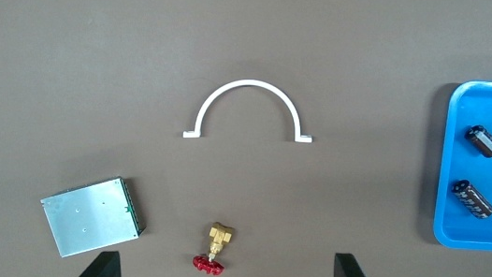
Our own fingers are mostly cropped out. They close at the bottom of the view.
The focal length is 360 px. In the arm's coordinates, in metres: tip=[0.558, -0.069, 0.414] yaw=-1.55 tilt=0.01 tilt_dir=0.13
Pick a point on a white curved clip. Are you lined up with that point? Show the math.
White curved clip: pixel (248, 82)
Spot straight below the gripper: (244, 153)
Gap right in the image ≈ 0.008 m
Gap up in the image ≈ 0.111 m
Image right, in the arm's axes = (cos(yaw), sin(yaw)) = (cos(-1.55), sin(-1.55)) = (0.021, -1.000)
Image up, in the arm's axes = (-sin(yaw), cos(yaw)) = (1.000, 0.021)
Move = gap right × image right + gap up × image up = 0.008 × (0.021, -1.000) + 0.111 × (1.000, 0.021) = (0.111, -0.006) m
New position = tip + move = (0.558, -0.069) + (0.111, -0.006) = (0.669, -0.075) m
Length of the move = √(0.111² + (-0.006)²) = 0.111 m
Lined up (within 0.02 m)? 0.111 ≥ 0.02, so no
